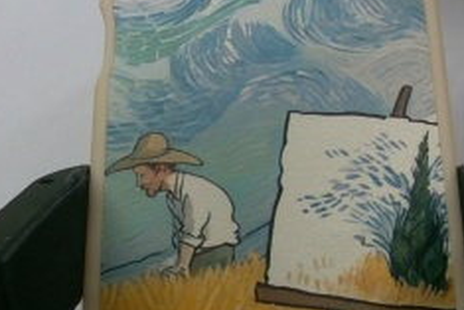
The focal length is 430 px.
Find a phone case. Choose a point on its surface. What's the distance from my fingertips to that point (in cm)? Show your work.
Where the fingertips would meet: at (271, 186), depth ≈ 11.4 cm
Phone case: at (277, 285), depth ≈ 7.7 cm
Forward = object depth - fingertip depth = 7.7 - 11.4 = -3.7 cm
Right of the fingertips ≈ -0.2 cm
Down from the fingertips ≈ 1.5 cm
Total distance = √(forward² + right² + down²) = √((-3.7)² + (-0.2)² + 1.5²) = 4.0 cm
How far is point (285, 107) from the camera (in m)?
0.085
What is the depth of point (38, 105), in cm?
25.6
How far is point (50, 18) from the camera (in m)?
0.305
